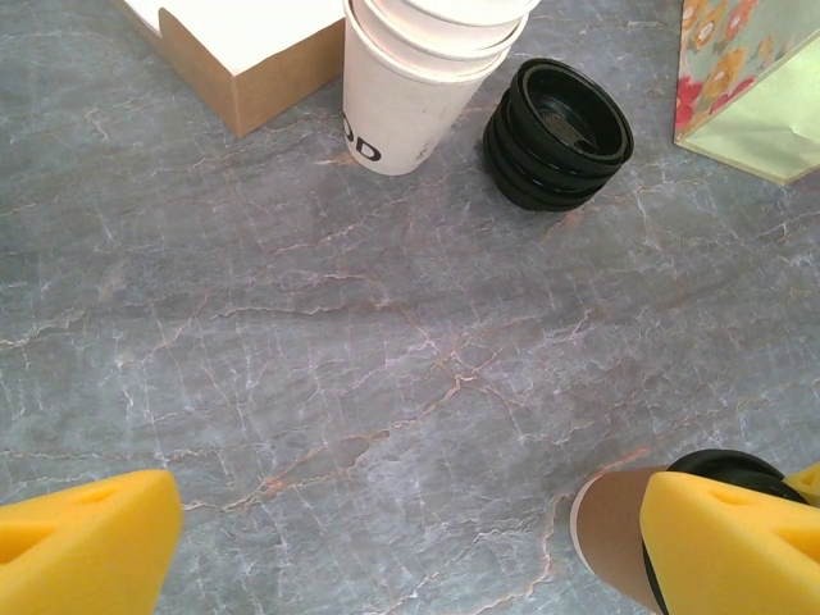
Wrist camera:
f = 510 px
> Please say whether the paper bag @ <750, 51> lies to the right of the robot's hand. Reply YES or NO.
YES
> if the hand moves 10 cm straight ahead, does it still fall short of the paper bag @ <750, 51>
Reply YES or NO.
YES
> wrist camera vertical offset from the gripper's centerline to the paper bag @ <750, 51>
up 8.2 cm
